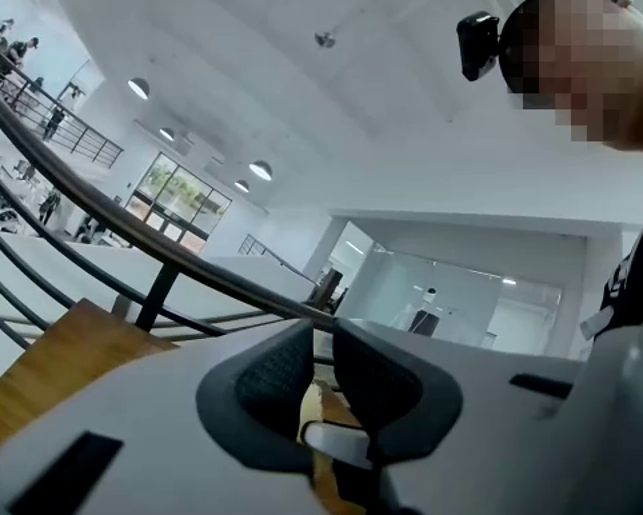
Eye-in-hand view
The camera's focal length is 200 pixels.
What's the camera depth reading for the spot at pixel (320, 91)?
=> about 2.58 metres
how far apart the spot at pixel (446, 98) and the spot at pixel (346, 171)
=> about 2.10 metres
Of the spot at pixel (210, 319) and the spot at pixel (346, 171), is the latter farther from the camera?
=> yes
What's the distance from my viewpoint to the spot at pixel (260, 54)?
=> about 2.16 metres
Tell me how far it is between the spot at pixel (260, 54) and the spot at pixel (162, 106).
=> about 3.76 metres
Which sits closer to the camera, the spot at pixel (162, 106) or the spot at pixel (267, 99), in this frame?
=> the spot at pixel (267, 99)
